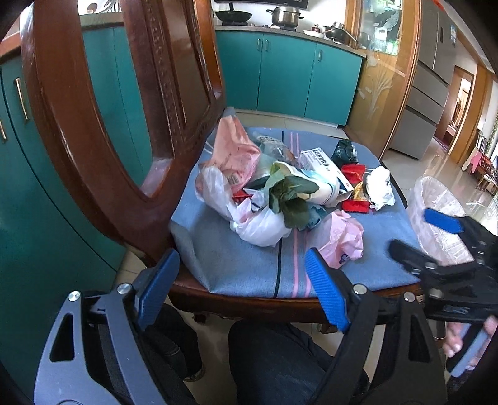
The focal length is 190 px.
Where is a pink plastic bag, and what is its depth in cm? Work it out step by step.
Location: (236, 155)
Endpoints: (215, 139), (254, 171)
Apparent size = √((254 - 215)² + (171 - 139)²) = 50 px
Actual size ≈ 7.1 cm
Depth = focal length · actual size / apparent size = 190 · 7.1 / 50 = 27.0 cm
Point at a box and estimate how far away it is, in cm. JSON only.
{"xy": [315, 159], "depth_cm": 32.8}
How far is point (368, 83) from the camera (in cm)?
106.4
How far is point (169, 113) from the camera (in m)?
0.181
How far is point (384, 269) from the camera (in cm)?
19.7
